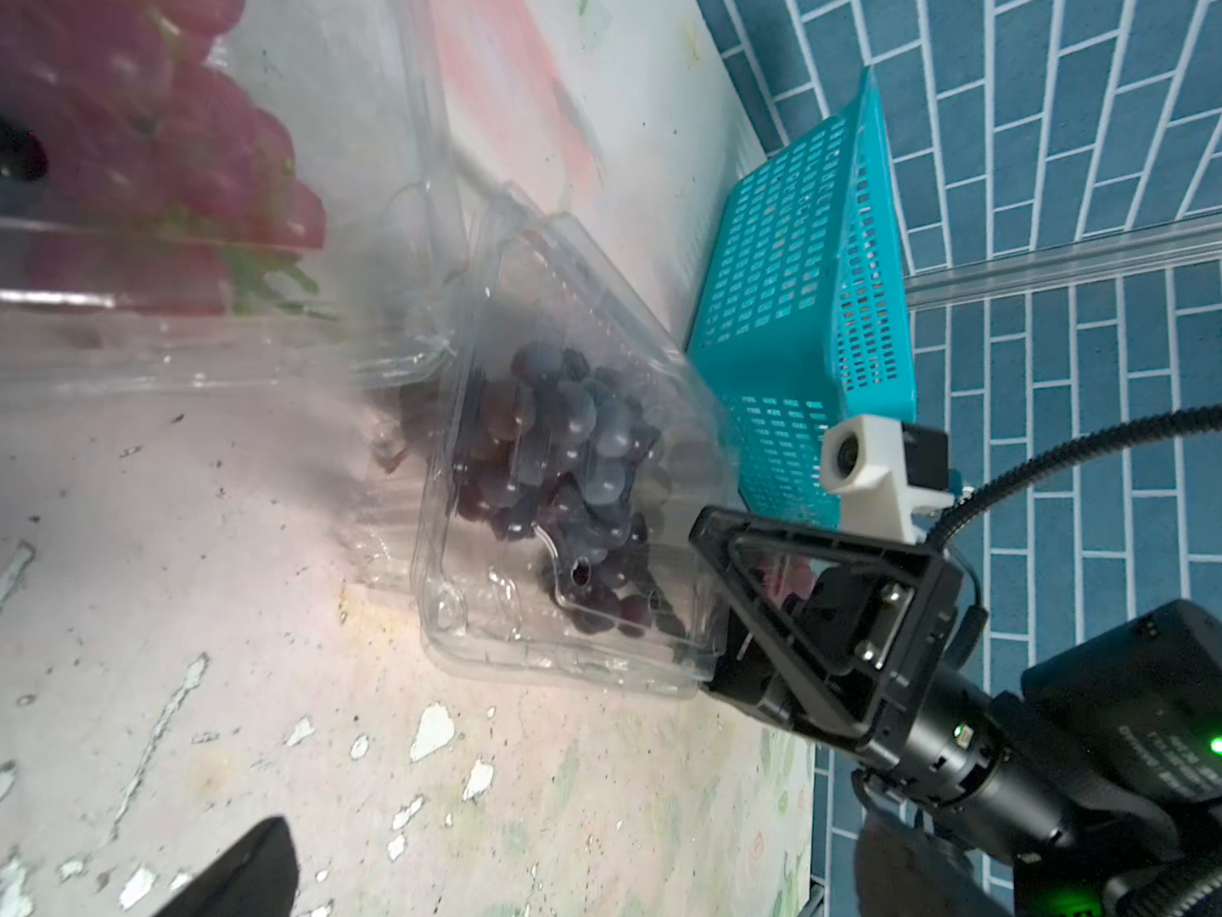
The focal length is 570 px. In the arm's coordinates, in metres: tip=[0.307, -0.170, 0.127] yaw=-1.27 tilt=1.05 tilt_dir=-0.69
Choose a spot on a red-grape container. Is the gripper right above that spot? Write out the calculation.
Red-grape container: at (132, 350)
Where the gripper would land: (235, 691)
Offset right in the image ≈ -0.026 m
Offset up in the image ≈ 0.086 m
Image right, in the arm's axes = (cos(yaw), sin(yaw)) = (cos(-1.27), sin(-1.27)) = (0.296, -0.955)
Image up, in the arm's axes = (-sin(yaw), cos(yaw)) = (0.955, 0.296)
Move = offset right * image right + offset up * image up = -0.026 * (0.296, -0.955) + 0.086 * (0.955, 0.296) = (0.074, 0.050) m
Target = tip + move = (0.307, -0.170) + (0.074, 0.050) = (0.381, -0.120) m
Distance to move = sqrt(0.074^2 + 0.050^2) = 0.089 m
Lined up (within 0.02 m)? 0.089 >= 0.02, so no
